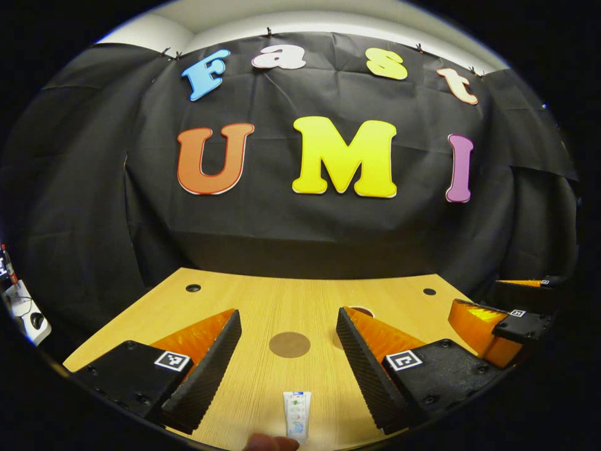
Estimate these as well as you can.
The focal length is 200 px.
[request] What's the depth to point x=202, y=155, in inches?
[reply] 23.9 inches
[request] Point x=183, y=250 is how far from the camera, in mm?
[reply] 638 millimetres
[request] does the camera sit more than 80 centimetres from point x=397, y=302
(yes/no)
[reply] no
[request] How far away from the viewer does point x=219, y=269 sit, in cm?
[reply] 65.0 centimetres
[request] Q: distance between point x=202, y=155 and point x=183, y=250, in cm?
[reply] 40.1 centimetres
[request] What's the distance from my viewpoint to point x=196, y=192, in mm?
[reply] 616 millimetres
